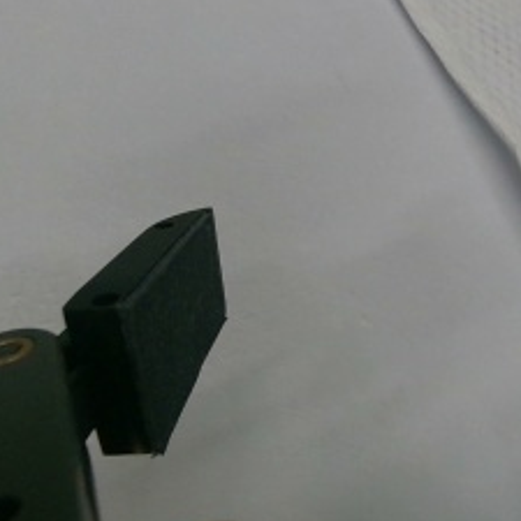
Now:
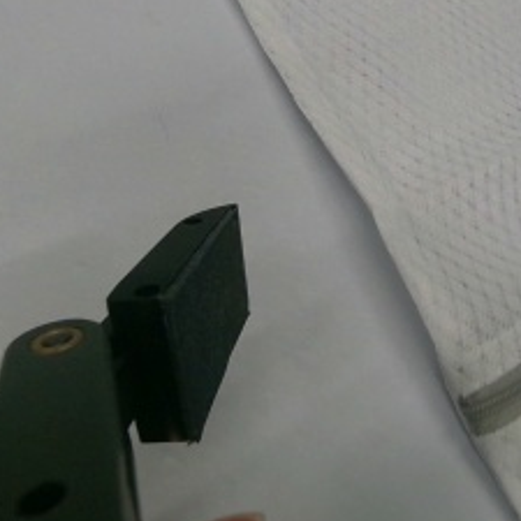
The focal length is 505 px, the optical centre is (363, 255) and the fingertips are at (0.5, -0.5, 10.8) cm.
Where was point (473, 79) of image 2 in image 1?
out of view
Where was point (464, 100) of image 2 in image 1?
out of view
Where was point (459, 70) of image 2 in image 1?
out of view
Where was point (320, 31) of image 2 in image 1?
[459, 17]
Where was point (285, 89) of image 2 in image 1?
[436, 58]
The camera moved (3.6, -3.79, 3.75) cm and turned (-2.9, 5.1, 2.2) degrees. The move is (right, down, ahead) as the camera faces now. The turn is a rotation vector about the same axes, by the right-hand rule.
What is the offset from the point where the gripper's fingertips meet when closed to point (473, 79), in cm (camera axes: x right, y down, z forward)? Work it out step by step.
Match in image 1: out of view, so can't triangulate
Depth by eye ≈ 20.1 cm
Right of the camera = (x - centre x) × depth / focal length = (473 - 363) × 20.1 / 505 = 4.4 cm
Down from the camera = (y - centre y) × depth / focal length = (79 - 255) × 20.1 / 505 = -7.0 cm
From the fingertips = (right, down, depth) - fingertips = (4.4, -7.0, 20.1) - (0.5, -0.5, 10.8) = (3.9, -6.5, 9.3) cm
Is that point where the fingertips would close? no
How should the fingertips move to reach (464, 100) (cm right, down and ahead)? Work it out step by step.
Match in image 1: out of view, so can't triangulate
Depth by eye ≈ 19.6 cm
Right of the camera = (x - centre x) × depth / focal length = (464 - 363) × 19.6 / 505 = 3.9 cm
Down from the camera = (y - centre y) × depth / focal length = (100 - 255) × 19.6 / 505 = -6.0 cm
From the fingertips = (right, down, depth) - fingertips = (3.9, -6.0, 19.6) - (0.5, -0.5, 10.8) = (3.4, -5.5, 8.8) cm
Is that point where the fingertips would close? no
